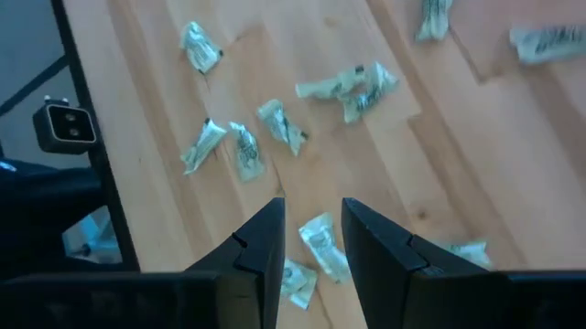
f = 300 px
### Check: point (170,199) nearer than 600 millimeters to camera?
Yes.

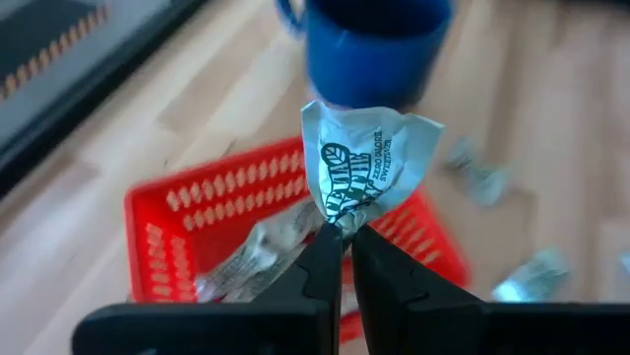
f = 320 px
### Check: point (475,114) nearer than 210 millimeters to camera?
No.

